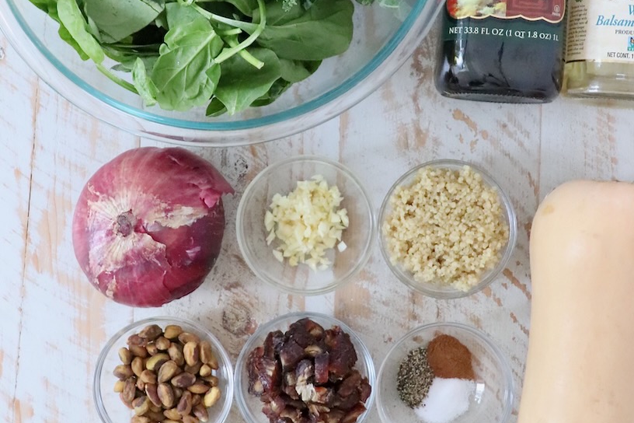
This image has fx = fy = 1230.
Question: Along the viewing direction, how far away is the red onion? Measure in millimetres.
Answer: Roughly 891mm from the viewpoint.

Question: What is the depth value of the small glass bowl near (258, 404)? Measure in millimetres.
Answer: The camera is 945mm from the small glass bowl near (258, 404).

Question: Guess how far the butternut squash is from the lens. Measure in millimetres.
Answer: About 883mm from the camera.

